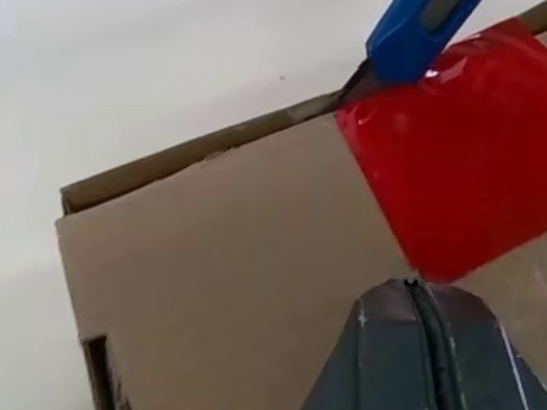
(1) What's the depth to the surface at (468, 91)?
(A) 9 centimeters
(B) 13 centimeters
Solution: (B) 13 centimeters
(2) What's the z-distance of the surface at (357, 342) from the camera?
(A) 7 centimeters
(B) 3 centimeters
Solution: (A) 7 centimeters
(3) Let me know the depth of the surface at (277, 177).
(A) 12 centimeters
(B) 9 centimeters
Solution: (A) 12 centimeters
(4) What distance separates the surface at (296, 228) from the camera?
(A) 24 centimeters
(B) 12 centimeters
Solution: (B) 12 centimeters
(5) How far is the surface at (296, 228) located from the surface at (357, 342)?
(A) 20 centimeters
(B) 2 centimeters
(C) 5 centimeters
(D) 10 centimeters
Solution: (C) 5 centimeters
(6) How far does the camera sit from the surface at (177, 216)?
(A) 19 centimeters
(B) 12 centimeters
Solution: (B) 12 centimeters
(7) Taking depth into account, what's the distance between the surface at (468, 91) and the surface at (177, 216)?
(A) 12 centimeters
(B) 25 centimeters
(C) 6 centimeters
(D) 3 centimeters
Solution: (C) 6 centimeters
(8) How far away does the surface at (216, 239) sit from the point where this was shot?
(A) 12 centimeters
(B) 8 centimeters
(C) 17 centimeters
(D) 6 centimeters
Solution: (A) 12 centimeters
